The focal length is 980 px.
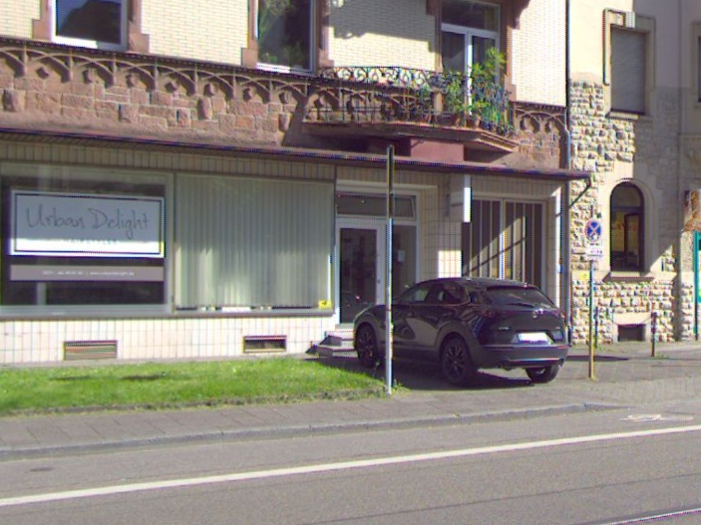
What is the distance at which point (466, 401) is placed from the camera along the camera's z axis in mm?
12147

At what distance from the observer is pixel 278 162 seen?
61.0 ft

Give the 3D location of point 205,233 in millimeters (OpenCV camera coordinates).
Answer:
(-2487, -486, 18086)

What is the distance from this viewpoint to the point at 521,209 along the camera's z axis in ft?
69.3

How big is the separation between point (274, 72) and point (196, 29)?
1.54 meters

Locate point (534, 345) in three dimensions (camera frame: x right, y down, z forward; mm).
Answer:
(2712, 1159, 14130)

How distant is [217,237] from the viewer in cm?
1818

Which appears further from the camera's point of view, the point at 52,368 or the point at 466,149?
the point at 466,149

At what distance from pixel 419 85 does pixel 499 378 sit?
7567 mm

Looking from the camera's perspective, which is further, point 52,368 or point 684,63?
point 684,63

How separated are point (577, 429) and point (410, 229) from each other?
1101 cm

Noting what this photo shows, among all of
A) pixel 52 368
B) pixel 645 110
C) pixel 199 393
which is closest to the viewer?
pixel 199 393

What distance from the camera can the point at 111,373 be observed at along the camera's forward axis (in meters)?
12.7

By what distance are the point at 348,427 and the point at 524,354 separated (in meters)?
4.84

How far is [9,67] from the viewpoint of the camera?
16776mm

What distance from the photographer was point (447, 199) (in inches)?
776

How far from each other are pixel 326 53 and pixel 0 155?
234 inches

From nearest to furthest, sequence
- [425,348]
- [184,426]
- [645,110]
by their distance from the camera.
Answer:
[184,426] < [425,348] < [645,110]

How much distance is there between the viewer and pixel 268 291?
18.5 m

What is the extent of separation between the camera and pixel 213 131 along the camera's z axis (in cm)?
1715

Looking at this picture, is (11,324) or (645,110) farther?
(645,110)

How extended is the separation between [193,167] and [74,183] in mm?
4188

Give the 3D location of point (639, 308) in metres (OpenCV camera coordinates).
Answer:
(6.71, 1.03, 22.09)
